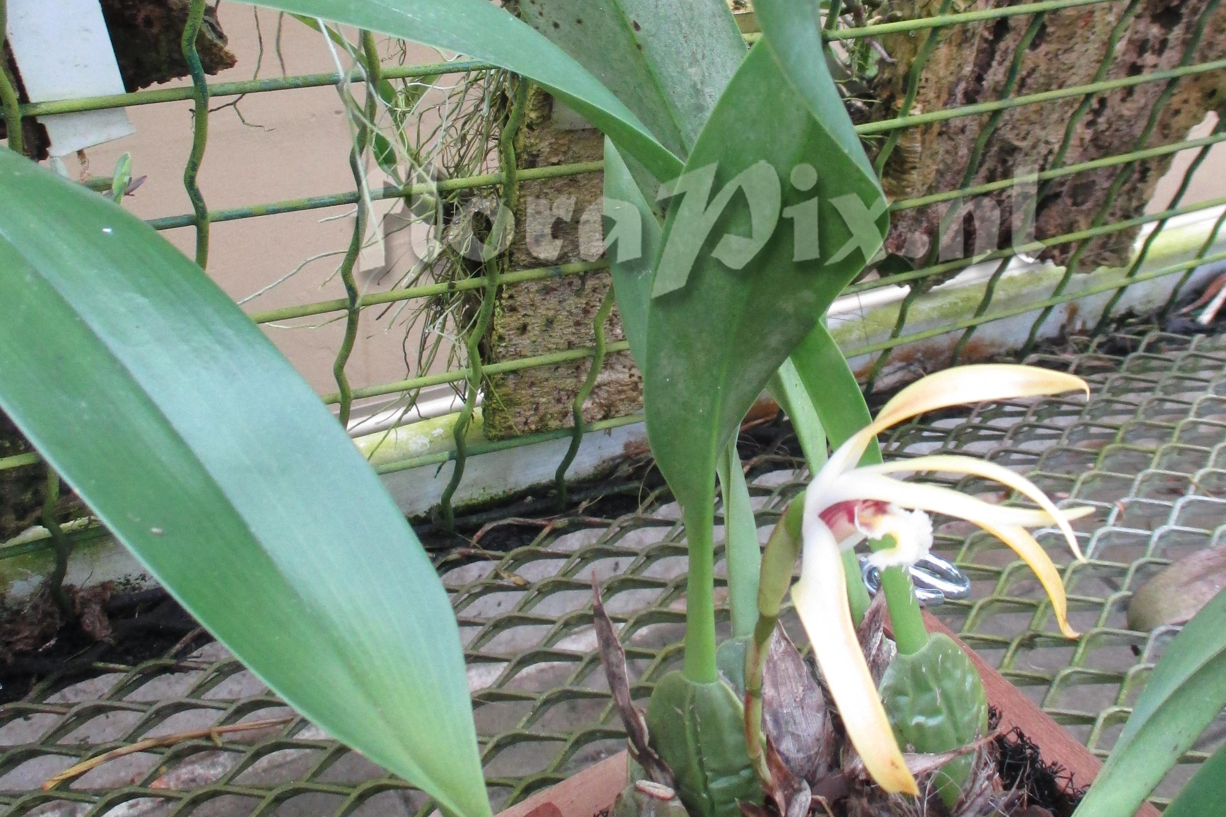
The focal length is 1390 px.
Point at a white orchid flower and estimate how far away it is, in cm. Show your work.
Pixel: (910, 535)
Edge pixels: (835, 700), (992, 366)
Apparent size = √((992 - 835)² + (700 - 366)²) = 369 px
Physical size ≈ 6.5 cm
Depth = focal length × physical size / apparent size = 1390 × 6.5 / 369 = 24.5 cm
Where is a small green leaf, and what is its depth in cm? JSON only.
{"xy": [763, 193], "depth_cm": 23.7}
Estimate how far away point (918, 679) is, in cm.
33.9
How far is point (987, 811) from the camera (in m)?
0.34
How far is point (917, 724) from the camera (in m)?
0.34
